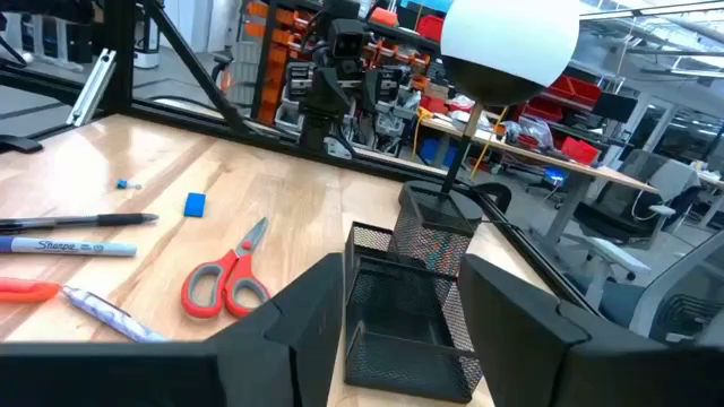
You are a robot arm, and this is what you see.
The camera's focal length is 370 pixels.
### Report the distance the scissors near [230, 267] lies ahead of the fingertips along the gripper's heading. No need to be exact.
21 centimeters

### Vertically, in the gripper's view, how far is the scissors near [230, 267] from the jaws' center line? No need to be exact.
down: 12 centimeters

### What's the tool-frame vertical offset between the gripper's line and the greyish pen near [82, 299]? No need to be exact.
down: 10 centimeters

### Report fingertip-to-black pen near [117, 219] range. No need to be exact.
37 centimeters

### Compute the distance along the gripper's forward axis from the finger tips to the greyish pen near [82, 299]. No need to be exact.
13 centimeters

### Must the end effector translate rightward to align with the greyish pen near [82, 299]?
no

